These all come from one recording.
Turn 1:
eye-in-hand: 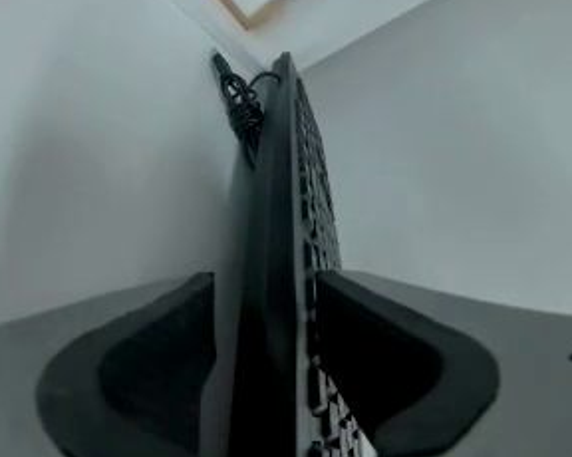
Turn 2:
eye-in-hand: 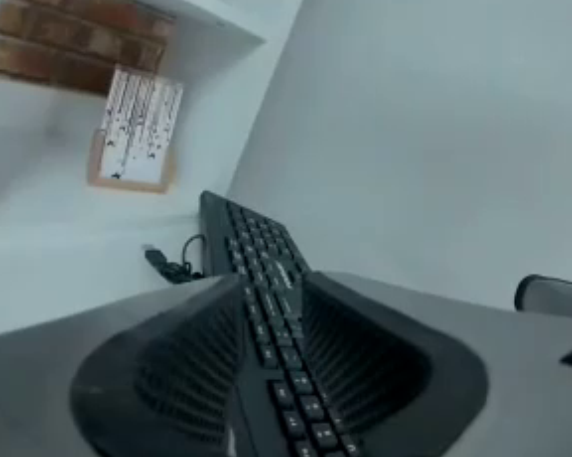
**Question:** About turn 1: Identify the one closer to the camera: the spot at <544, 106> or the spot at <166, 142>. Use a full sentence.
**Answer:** Of the spot at <544, 106> and the spot at <166, 142>, nearest the camera position is the spot at <166, 142>.

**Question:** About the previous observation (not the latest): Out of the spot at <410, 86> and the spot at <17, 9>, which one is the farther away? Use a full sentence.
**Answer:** Depth comparison of the spot at <410, 86> and the spot at <17, 9>: the farther is the spot at <410, 86>.

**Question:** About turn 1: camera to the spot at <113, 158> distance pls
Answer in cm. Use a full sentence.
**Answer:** The picture puts the spot at <113, 158> at a depth of 11.9 cm.

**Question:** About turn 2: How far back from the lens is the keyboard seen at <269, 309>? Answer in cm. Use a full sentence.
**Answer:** From where the picture was taken, the keyboard seen at <269, 309> is about 25.4 cm away.

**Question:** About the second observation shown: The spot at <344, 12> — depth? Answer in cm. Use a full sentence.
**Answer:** The spot at <344, 12> sits 54.6 cm from the camera.

